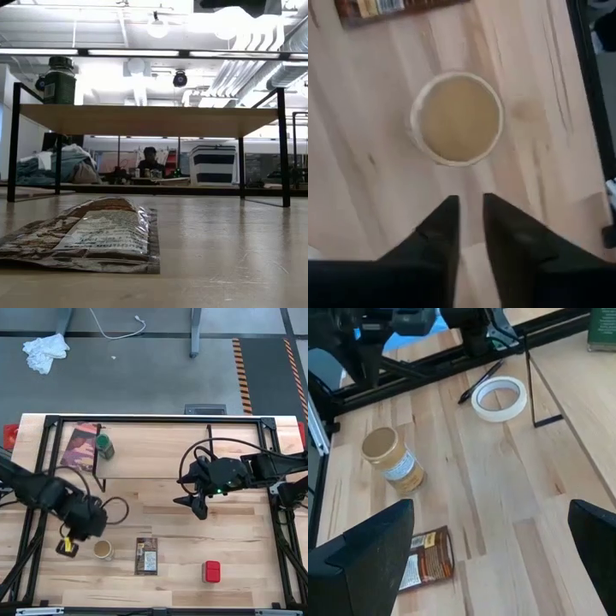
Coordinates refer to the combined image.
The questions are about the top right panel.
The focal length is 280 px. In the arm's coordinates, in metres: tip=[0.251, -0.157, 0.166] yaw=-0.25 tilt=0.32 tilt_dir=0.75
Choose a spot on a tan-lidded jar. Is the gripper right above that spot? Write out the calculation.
Tan-lidded jar: pixel (456, 117)
Spot straight below the gripper: (422, 162)
Error right in the picture ≈ 0.010 m
Error up in the picture ≈ 0.039 m
Picture right, in the arm's axes = (cos(yaw), sin(yaw)) = (cos(-0.25), sin(-0.25)) = (0.969, -0.247)
Picture up, in the arm's axes = (-sin(yaw), cos(yaw)) = (0.247, 0.969)
Move = error right × picture right + error up × picture up = 0.010 × (0.969, -0.247) + 0.039 × (0.247, 0.969) = (0.019, 0.035) m
Target = tip + move = (0.251, -0.157) + (0.019, 0.035) = (0.270, -0.122) m
Length of the move = √(0.019² + 0.035²) = 0.040 m
Lined up (within 0.02 m)? 0.040 ≥ 0.02, so no
